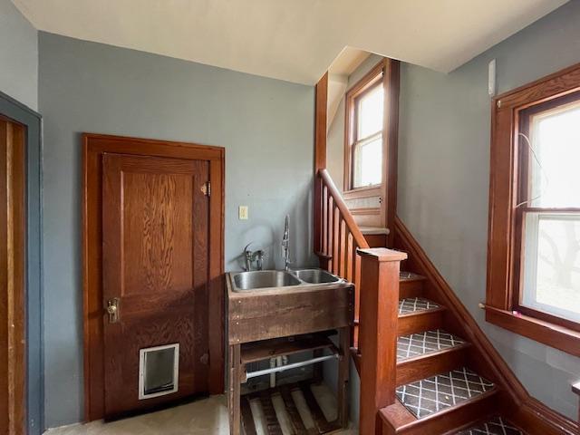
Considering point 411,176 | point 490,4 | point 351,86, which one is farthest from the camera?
point 351,86

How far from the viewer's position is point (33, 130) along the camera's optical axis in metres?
1.45

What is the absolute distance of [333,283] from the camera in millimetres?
1653

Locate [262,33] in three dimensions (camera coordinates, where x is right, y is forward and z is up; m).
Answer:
(-0.18, 1.54, 1.18)

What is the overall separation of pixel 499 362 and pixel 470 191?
1.13 m

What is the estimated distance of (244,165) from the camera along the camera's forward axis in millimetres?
1977

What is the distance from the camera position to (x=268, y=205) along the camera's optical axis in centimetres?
205

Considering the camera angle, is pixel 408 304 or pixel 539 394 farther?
pixel 408 304

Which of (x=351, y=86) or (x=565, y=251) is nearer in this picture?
(x=565, y=251)

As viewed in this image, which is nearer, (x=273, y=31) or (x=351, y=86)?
(x=273, y=31)

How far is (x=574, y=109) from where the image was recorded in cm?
128

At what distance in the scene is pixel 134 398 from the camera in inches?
67.1

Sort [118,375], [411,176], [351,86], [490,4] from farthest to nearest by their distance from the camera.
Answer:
[351,86], [411,176], [118,375], [490,4]

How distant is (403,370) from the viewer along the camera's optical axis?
1505 mm

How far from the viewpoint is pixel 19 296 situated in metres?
1.38

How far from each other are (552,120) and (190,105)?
232cm

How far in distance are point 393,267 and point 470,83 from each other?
153cm

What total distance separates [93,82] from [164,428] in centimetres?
236

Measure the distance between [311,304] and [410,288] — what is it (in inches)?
40.5

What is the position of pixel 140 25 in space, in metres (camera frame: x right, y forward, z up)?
(-0.93, 1.49, 1.19)

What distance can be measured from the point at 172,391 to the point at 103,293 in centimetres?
89

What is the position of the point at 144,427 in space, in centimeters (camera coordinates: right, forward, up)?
(-97, 160, -140)

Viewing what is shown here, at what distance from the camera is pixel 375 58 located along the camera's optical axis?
2.74m
